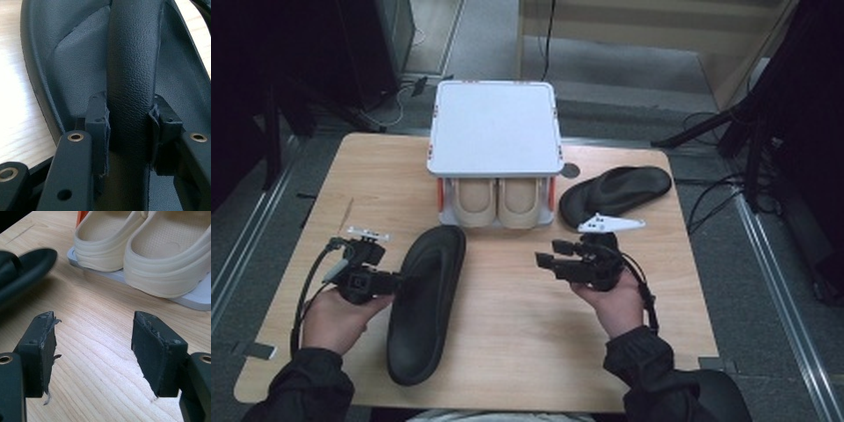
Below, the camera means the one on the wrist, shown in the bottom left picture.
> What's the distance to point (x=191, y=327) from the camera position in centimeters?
21.8
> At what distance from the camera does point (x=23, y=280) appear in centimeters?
23.0
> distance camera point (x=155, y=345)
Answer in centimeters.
8.3
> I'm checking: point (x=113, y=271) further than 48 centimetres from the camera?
No.
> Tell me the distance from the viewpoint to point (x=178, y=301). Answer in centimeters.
23.5
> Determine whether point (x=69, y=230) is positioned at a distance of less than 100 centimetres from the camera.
Yes.
